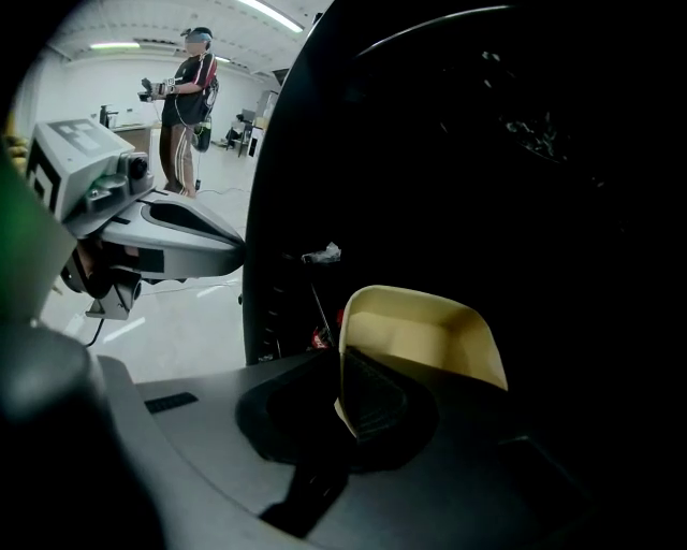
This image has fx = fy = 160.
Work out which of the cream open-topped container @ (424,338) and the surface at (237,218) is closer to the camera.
cream open-topped container @ (424,338)
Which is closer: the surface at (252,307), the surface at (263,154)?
surface at (263,154)
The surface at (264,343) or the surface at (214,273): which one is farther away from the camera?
surface at (264,343)
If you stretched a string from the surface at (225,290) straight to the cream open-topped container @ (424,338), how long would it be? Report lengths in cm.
101.0
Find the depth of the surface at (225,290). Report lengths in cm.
80.9
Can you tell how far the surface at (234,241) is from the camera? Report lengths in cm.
11.7
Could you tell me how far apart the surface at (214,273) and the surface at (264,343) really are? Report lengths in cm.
32.3
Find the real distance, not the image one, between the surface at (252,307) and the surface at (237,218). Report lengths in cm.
150.0
